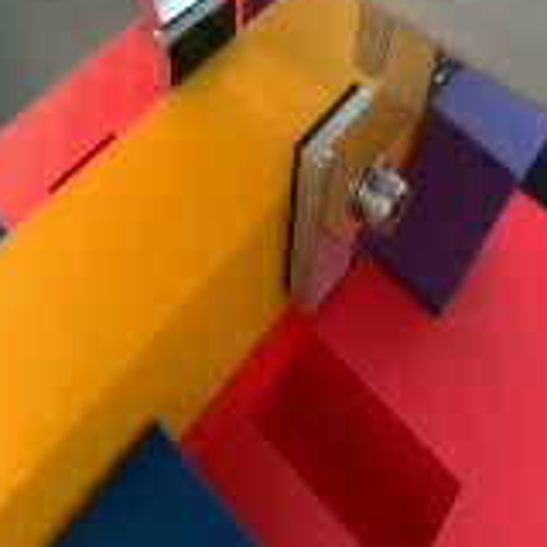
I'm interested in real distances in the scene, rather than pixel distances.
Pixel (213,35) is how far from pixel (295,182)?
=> approx 3.8 cm
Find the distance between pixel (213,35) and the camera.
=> Approximately 13.5 cm.
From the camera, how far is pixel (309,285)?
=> About 13.0 cm.
